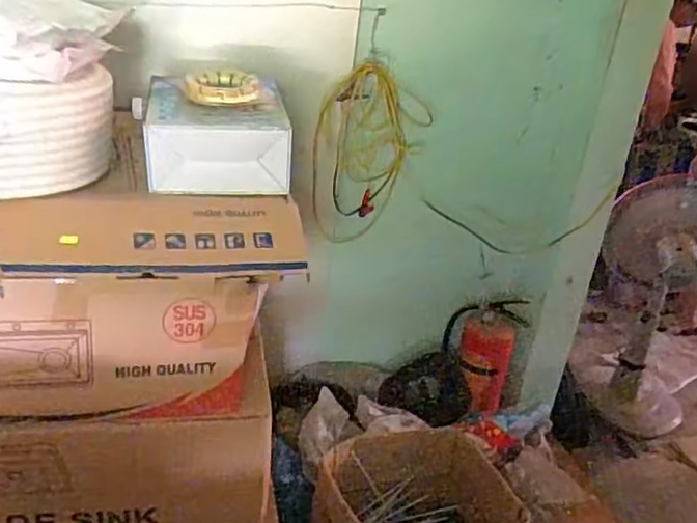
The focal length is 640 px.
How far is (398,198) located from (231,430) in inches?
29.22

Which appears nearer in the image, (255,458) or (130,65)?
(255,458)

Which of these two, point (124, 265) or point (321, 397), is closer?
point (124, 265)

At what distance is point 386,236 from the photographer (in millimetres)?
1656

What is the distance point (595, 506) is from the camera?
5.149ft

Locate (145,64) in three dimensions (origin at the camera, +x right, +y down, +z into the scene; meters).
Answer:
(-0.420, -0.408, 1.332)

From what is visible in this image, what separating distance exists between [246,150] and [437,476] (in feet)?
2.873

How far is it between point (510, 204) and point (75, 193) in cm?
112.1

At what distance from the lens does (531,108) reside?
1.602 m

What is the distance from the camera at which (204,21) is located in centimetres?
132.6

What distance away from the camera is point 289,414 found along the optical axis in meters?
1.560

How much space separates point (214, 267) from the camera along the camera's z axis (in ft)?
3.057

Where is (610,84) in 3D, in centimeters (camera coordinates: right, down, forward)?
(59.7, -40.3, 146.3)

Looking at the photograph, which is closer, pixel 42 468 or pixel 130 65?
pixel 42 468

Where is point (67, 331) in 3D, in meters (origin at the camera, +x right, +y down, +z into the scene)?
(-0.406, 0.101, 0.931)

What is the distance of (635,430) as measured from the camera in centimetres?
226.0

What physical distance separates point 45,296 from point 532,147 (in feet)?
3.934

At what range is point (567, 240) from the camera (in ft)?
5.304

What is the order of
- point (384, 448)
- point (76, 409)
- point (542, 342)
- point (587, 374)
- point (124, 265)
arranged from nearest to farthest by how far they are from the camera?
point (124, 265)
point (76, 409)
point (384, 448)
point (542, 342)
point (587, 374)

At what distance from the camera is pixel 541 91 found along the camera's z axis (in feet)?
5.149

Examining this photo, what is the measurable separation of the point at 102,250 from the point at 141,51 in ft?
1.989

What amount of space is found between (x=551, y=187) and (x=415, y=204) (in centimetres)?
34.1

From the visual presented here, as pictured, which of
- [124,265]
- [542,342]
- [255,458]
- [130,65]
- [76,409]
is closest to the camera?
[124,265]
